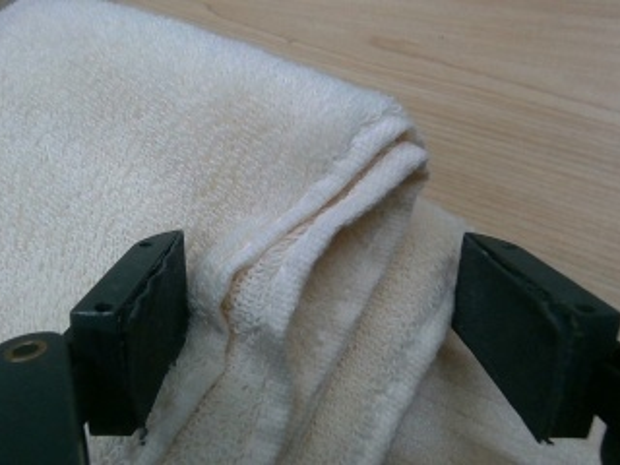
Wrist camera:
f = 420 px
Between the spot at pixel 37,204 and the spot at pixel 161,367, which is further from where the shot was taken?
From the camera's viewpoint, the farther of the spot at pixel 161,367 and the spot at pixel 37,204 is the spot at pixel 37,204.
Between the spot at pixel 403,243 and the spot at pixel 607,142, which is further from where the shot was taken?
From the camera's viewpoint, the farther of the spot at pixel 607,142 and the spot at pixel 403,243 is the spot at pixel 607,142.
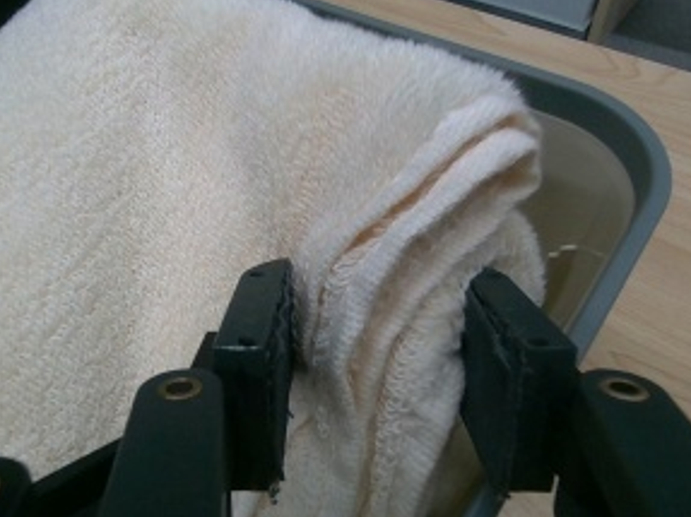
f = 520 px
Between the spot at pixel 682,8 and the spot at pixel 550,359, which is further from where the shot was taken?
From the camera's viewpoint, the farther of the spot at pixel 550,359 and the spot at pixel 682,8 is the spot at pixel 682,8.
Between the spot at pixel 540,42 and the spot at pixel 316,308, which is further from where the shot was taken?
From the camera's viewpoint, the farther of the spot at pixel 316,308 and the spot at pixel 540,42 is the spot at pixel 540,42.
